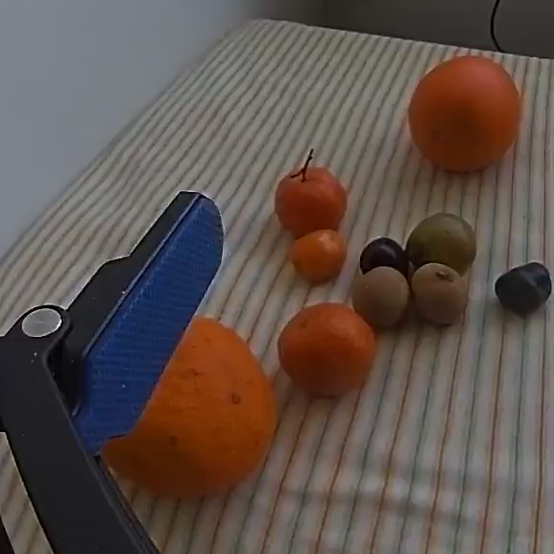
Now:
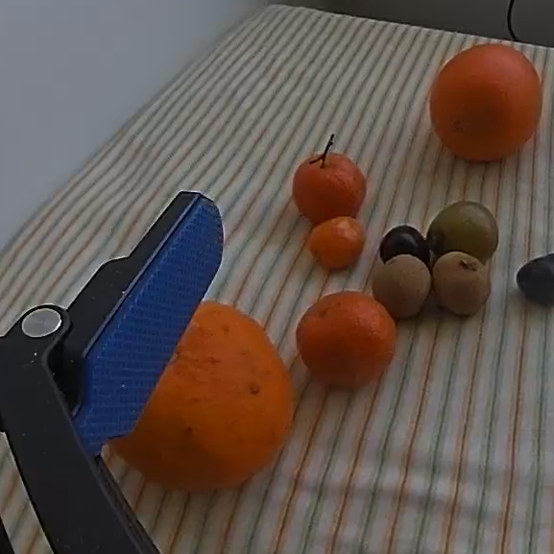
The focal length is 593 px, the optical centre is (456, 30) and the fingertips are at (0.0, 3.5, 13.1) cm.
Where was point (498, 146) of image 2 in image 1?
[477, 157]
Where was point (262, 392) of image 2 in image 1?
[244, 402]
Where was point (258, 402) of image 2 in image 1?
[241, 412]
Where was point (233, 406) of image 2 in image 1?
[216, 416]
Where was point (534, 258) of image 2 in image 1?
[511, 268]
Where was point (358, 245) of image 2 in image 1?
[339, 257]
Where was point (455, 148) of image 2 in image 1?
[435, 159]
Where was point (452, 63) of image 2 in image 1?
[430, 76]
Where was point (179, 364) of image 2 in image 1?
[169, 370]
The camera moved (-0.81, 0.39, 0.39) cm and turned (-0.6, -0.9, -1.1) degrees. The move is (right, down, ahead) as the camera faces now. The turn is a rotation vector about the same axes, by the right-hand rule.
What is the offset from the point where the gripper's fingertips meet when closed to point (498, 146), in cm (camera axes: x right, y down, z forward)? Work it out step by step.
In image 1: (477, 157)
Lens distortion: too large to triangulate
Estimated depth ≈ 32.3 cm
Right of the camera = (x - centre x) × depth / focal length = (498 - 456) × 32.3 / 593 = 2.3 cm
Down from the camera = (y - centre y) × depth / focal length = (146 - 30) × 32.3 / 593 = 6.3 cm
From the fingertips = (right, down, depth) - fingertips = (2.3, 6.3, 32.3) - (0.0, 3.5, 13.1) = (2.3, 2.8, 19.2) cm
Would the fingertips close on that exact spot? no
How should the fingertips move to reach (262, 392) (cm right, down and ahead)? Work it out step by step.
In image 1: (244, 402)
Lens distortion: too large to triangulate
Estimated depth ≈ 15.9 cm
Right of the camera ≈ -6.3 cm
Down from the camera ≈ 11.8 cm
From the fingertips = (right, down, depth) - fingertips = (-6.3, 11.8, 15.9) - (0.0, 3.5, 13.1) = (-6.3, 8.3, 2.8) cm
Would the fingertips close on that exact spot? no
